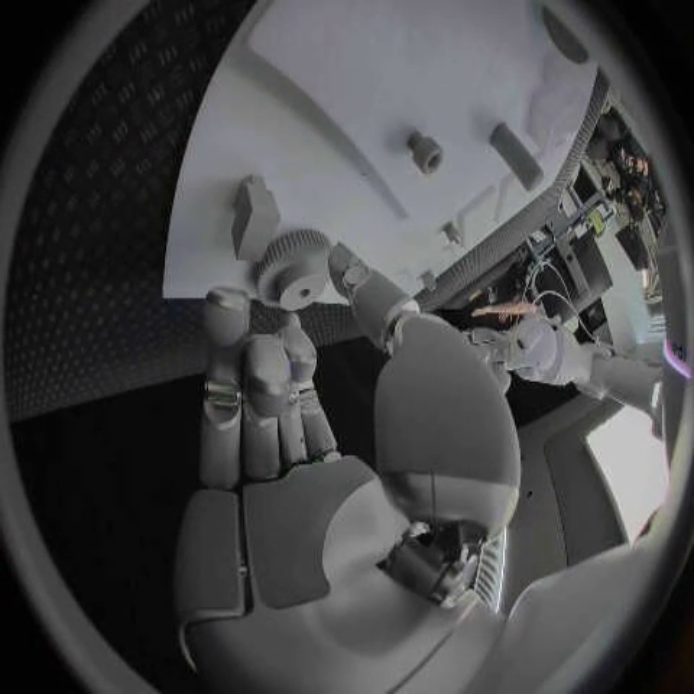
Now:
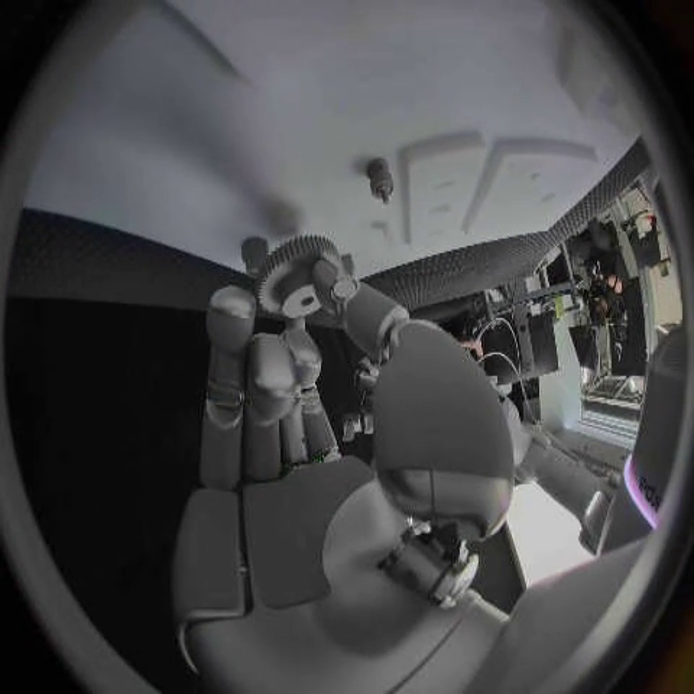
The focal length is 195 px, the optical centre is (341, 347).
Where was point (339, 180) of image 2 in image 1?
[432, 236]
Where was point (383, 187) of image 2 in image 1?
[456, 234]
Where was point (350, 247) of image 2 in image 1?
[431, 264]
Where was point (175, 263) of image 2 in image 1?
[333, 311]
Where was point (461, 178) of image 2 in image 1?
[489, 204]
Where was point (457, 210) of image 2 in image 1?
[489, 216]
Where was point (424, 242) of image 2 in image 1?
[472, 240]
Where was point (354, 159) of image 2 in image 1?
[440, 226]
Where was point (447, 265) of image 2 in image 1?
[489, 242]
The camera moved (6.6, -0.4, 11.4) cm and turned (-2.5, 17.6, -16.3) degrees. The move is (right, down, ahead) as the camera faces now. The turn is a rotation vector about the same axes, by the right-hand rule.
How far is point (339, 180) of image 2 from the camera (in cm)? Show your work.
Match in image 1: (432, 236)
Lens distortion: too large to triangulate
Depth by eye ≈ 10.1 cm
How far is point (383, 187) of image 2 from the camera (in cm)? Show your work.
Match in image 1: (456, 234)
Lens distortion: too large to triangulate
Depth by eye ≈ 9.3 cm
